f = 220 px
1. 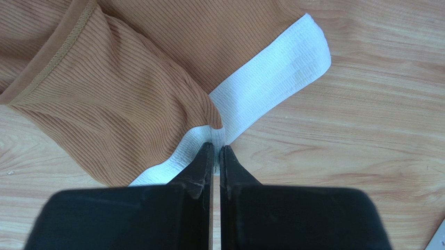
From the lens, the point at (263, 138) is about 0.17 meters away.
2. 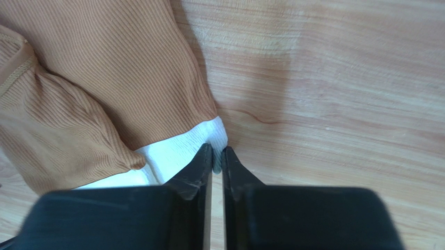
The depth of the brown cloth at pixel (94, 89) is 0.14 meters.
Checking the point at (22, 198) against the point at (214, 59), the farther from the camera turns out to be the point at (22, 198).
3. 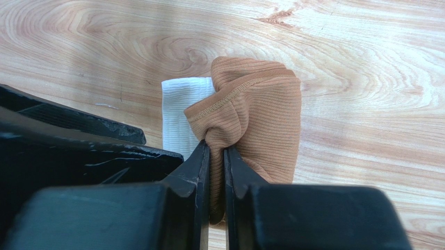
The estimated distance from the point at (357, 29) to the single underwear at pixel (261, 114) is 0.10 meters.
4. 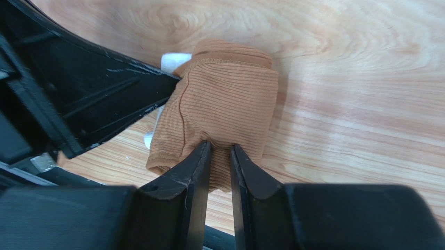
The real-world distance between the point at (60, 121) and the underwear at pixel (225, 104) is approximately 0.09 meters.
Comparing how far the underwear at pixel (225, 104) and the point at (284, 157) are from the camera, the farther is the point at (284, 157).
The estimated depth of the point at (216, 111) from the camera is 0.14 meters.
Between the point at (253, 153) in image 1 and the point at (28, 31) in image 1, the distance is 0.16 meters.
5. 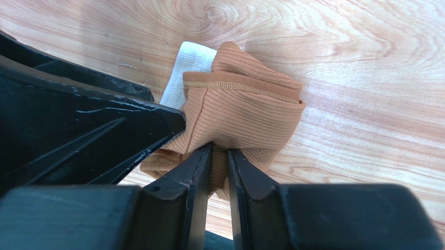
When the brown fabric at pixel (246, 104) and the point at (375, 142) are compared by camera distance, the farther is the point at (375, 142).
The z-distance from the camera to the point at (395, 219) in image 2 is 0.15 meters.
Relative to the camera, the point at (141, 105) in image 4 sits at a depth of 0.15 meters.
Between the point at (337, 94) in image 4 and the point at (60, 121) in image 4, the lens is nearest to the point at (60, 121) in image 4.
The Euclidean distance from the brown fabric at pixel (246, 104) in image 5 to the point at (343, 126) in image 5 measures 0.08 meters.
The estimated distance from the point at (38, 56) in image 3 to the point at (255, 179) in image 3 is 0.19 meters.
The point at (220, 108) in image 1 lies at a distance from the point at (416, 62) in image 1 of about 0.14 meters.
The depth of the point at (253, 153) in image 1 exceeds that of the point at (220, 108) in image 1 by 0.02 meters.
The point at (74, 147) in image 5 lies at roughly 0.09 meters from the camera.
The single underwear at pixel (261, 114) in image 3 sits 0.13 meters from the camera.
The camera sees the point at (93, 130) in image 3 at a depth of 0.13 meters.
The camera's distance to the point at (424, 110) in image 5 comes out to 0.13 meters.
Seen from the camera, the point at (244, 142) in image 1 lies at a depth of 0.17 meters.
